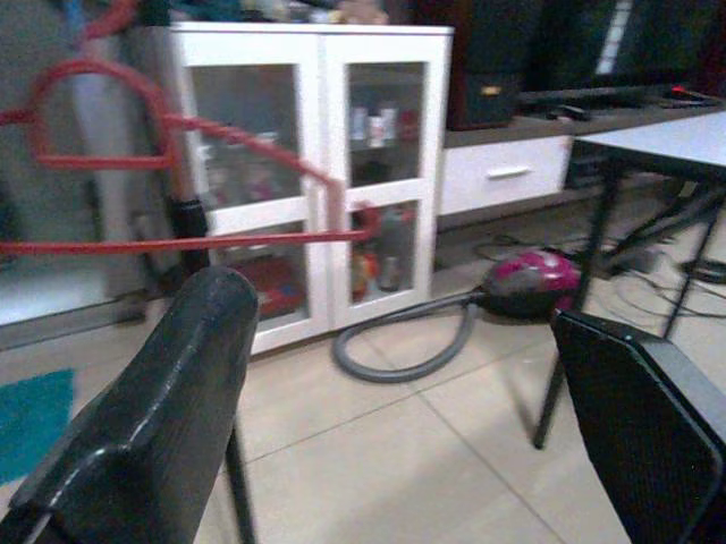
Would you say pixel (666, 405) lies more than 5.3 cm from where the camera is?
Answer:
yes
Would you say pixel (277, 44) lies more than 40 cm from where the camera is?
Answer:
yes
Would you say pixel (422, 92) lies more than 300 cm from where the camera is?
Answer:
no
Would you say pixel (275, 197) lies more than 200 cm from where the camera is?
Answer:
no
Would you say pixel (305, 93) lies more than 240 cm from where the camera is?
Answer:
no
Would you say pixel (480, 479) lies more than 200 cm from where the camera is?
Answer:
no
